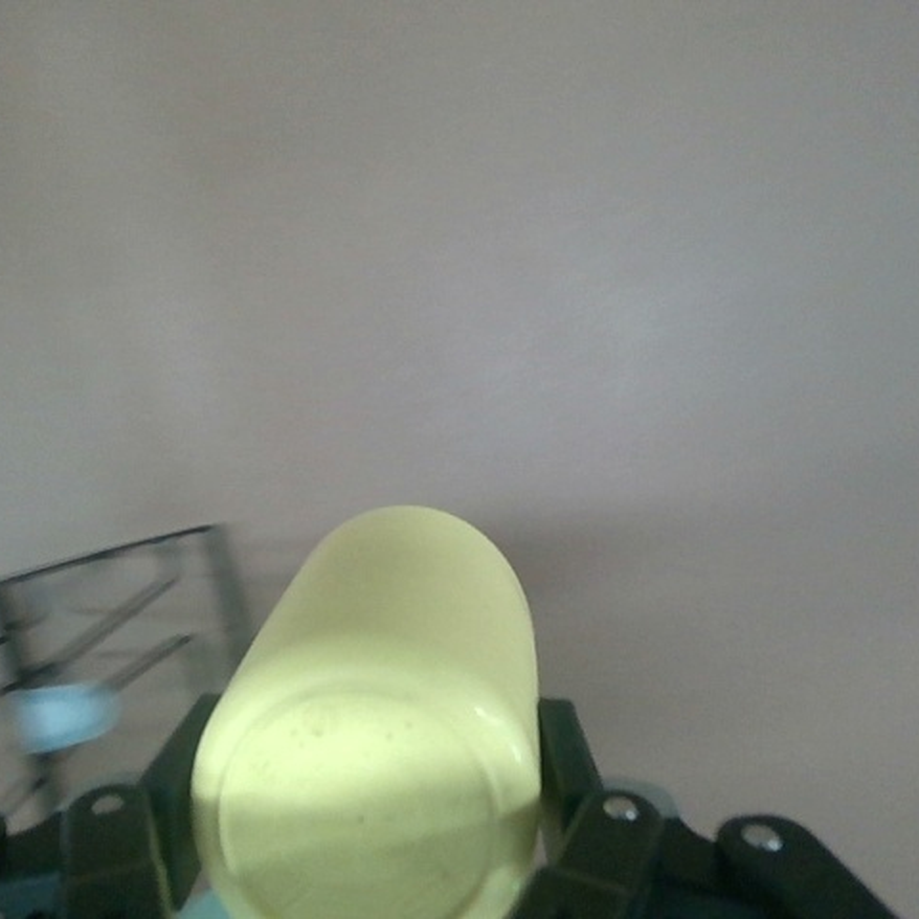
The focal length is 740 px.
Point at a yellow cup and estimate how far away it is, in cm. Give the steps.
Location: (368, 770)
Edge pixels: (213, 713), (535, 713)
Apparent span = 535 - 213 = 322 px
Actual span ≈ 5.3 cm
Distance from the camera = focal length × actual span / apparent span = 740 × 5.3 / 322 = 12.2 cm
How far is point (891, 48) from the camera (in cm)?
34.6
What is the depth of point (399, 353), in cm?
37.5
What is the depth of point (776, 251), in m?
0.355
